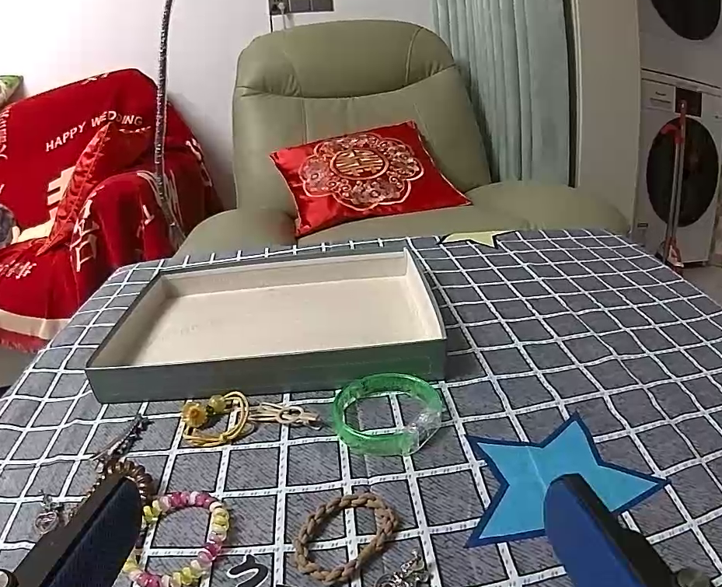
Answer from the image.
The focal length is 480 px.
farther from lens, the point at (531,560) or the point at (14,113)	the point at (14,113)
camera depth of the point at (59,349)	0.4 meters
straight-line distance the point at (674,295) to the point at (95,122)	1.7 meters
estimated depth of the point at (674,295)	0.5 meters
straight-line distance the point at (59,349) to the point at (660,150)	2.0 meters
depth at the point at (95,129)	1.5 meters
